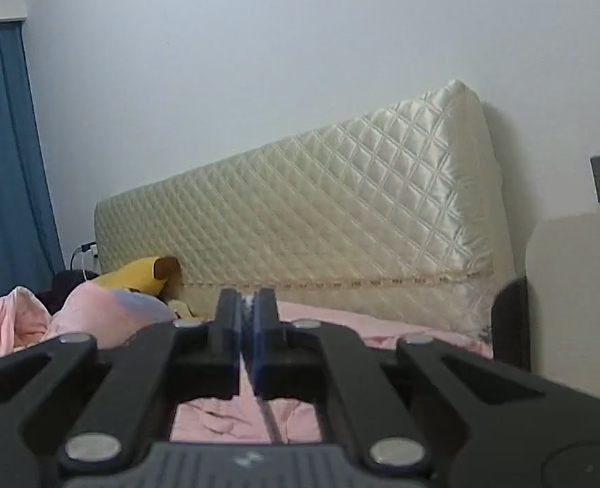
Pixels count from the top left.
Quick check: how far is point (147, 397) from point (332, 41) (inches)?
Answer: 47.3 inches
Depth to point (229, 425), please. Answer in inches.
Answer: 33.0 inches
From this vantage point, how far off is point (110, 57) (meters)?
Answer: 1.913 meters
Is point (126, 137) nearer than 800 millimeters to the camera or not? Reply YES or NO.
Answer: NO
